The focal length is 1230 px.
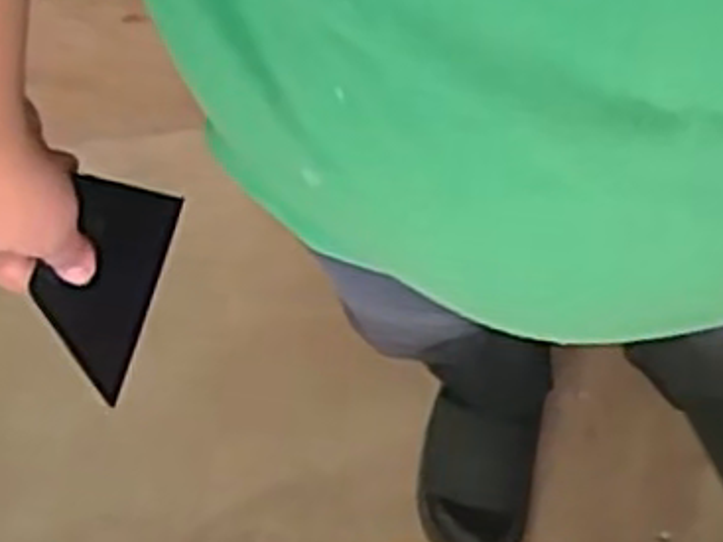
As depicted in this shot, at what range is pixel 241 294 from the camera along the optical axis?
4.529 feet

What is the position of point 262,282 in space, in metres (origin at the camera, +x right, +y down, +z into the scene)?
(-0.104, 0.011, 1.378)

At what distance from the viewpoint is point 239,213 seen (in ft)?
4.58

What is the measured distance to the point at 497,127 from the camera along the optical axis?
0.32 metres

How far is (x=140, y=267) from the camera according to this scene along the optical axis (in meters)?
0.79

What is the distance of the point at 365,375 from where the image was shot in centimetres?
133.9

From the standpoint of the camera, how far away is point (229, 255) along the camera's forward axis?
1.39 meters

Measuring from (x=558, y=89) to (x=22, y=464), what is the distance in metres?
1.14

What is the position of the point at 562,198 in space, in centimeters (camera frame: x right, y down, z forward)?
(5.7, -2.1, 34.1)

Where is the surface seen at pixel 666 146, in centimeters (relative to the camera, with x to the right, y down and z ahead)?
(8.2, -3.3, 32.2)

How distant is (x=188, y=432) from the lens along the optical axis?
1352 millimetres

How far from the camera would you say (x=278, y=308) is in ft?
4.49

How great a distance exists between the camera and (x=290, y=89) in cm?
36.4

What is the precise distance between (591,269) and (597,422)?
0.98 m
